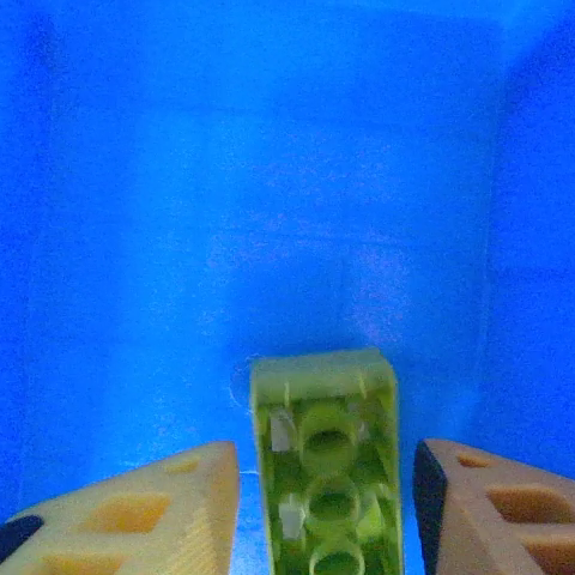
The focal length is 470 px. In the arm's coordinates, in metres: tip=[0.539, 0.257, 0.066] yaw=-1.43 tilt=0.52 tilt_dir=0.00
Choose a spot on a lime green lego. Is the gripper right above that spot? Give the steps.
Lime green lego: at (324, 407)
Going straight down, the gripper lands at: (322, 446)
Offset right in the picture: about 0.000 m
Offset up in the picture: about 0.008 m
Picture right, in the arm's axes = (cos(yaw), sin(yaw)) = (cos(-1.43), sin(-1.43)) = (0.140, -0.990)
Picture up, in the arm's axes = (-sin(yaw), cos(yaw)) = (0.990, 0.140)
Move = offset right * picture right + offset up * picture up = 0.000 * (0.140, -0.990) + 0.008 * (0.990, 0.140) = (0.008, 0.001) m
New position = tip + move = (0.539, 0.257) + (0.008, 0.001) = (0.547, 0.258) m
Length of the move = sqrt(0.008^2 + 0.001^2) = 0.008 m
Lined up (within 0.02 m)? 0.008 < 0.02, so yes
